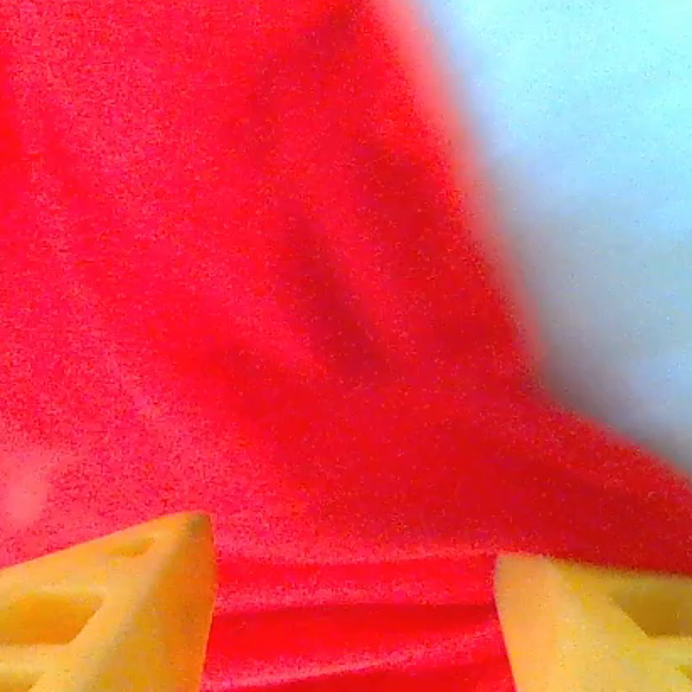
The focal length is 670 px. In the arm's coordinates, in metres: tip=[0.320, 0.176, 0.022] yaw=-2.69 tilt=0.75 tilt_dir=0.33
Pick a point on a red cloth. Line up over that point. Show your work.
Red cloth: pixel (212, 273)
Spot straight below the gripper: (413, 510)
Offset right in the image ≈ -0.049 m
Offset up in the image ≈ 0.026 m
Image right, in the arm's axes = (cos(yaw), sin(yaw)) = (cos(-2.69), sin(-2.69)) = (-0.900, -0.436)
Image up, in the arm's axes = (-sin(yaw), cos(yaw)) = (0.436, -0.900)
Move = offset right × image right + offset up × image up = -0.049 × (-0.900, -0.436) + 0.026 × (0.436, -0.900) = (0.055, -0.002) m
Goal = tip + move = (0.320, 0.176) + (0.055, -0.002) = (0.375, 0.174) m
Length of the move = √(0.055² + (-0.002)²) = 0.055 m
Lined up before moving (within 0.02 m)? 0.055 ≥ 0.02, so no
